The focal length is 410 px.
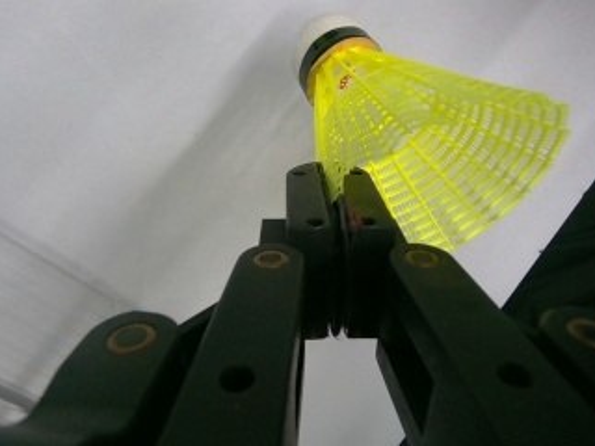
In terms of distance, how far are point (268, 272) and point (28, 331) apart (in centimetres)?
12.8

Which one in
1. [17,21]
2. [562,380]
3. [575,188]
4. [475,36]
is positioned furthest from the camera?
[575,188]

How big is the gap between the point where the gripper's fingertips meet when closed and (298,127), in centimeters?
6.7

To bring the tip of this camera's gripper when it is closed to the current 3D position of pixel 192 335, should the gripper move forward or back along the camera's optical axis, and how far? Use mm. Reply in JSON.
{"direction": "back", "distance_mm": 41}

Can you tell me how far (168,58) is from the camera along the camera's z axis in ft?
0.493

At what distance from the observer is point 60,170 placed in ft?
0.484

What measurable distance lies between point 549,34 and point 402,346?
180 millimetres

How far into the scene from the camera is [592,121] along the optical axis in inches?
7.65

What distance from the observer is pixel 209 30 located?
152mm

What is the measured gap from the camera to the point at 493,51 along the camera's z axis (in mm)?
179

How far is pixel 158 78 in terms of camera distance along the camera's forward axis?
151mm

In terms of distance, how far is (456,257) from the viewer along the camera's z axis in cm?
18.9

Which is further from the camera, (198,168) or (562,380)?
(198,168)

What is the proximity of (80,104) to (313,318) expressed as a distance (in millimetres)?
119

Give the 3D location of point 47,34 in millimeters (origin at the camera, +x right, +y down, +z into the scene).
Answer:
(-87, -66, 141)

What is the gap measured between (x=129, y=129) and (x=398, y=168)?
9.9 centimetres

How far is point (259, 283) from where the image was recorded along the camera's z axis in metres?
0.072

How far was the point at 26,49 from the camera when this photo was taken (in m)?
0.140

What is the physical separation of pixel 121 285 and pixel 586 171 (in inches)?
8.74

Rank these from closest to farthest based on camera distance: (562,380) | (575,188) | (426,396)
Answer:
(562,380) < (426,396) < (575,188)

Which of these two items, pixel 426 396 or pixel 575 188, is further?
pixel 575 188

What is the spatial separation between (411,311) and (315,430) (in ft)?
0.470

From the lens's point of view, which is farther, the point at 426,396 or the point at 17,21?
the point at 17,21

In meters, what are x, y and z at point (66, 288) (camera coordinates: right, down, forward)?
(-0.088, 0.025, 0.154)

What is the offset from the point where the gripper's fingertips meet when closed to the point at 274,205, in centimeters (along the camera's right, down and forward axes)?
(-1.6, -0.3, 6.0)

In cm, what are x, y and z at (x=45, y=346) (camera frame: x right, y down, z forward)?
(-9.7, 4.8, 15.5)

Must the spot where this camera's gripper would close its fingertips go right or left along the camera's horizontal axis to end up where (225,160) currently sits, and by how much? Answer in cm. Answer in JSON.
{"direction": "left", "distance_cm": 3.5}
